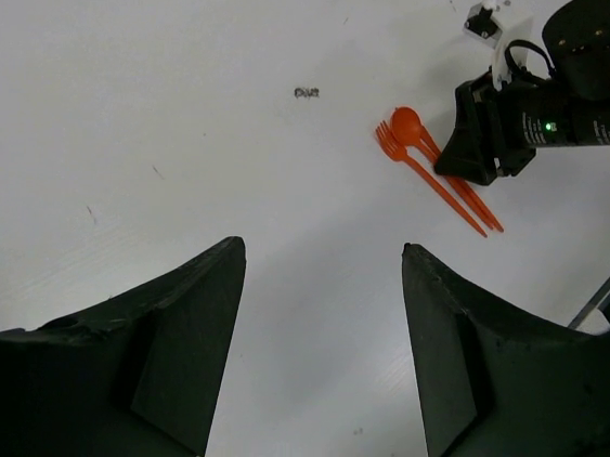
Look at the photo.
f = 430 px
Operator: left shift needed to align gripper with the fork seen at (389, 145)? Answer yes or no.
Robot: no
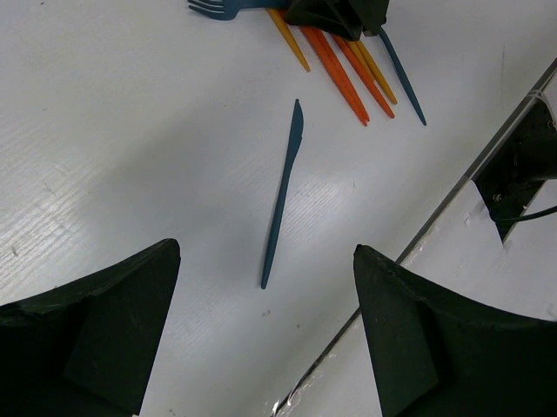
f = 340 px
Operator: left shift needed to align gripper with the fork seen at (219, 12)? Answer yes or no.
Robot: yes
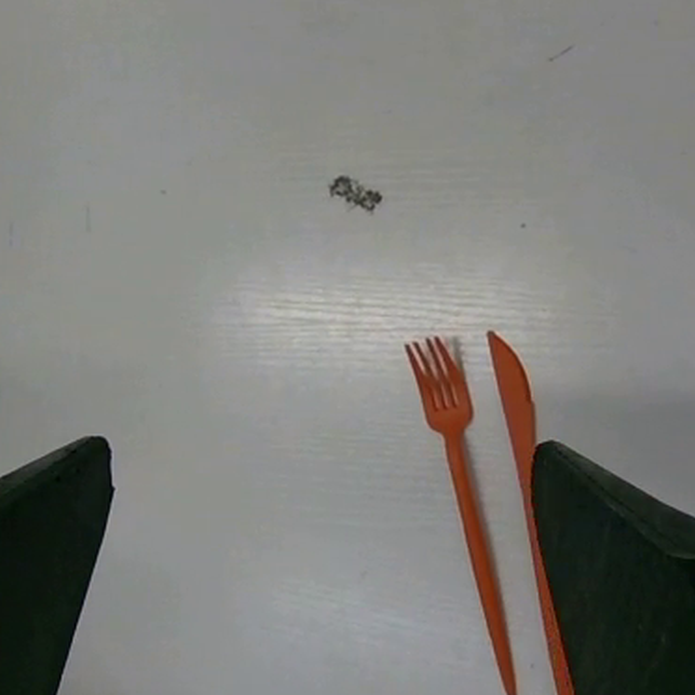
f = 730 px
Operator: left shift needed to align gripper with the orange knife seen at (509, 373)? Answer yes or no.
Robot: no
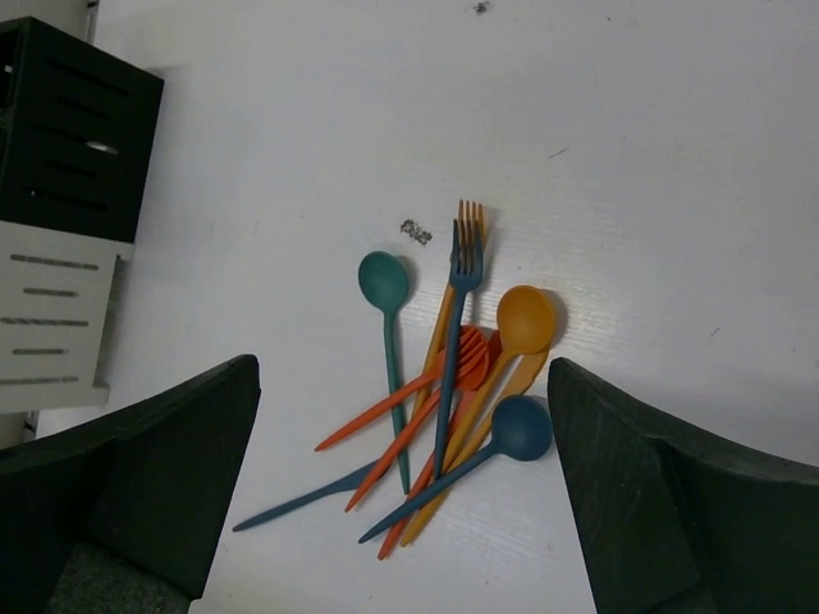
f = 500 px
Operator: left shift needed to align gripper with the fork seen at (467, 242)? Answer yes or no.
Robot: no
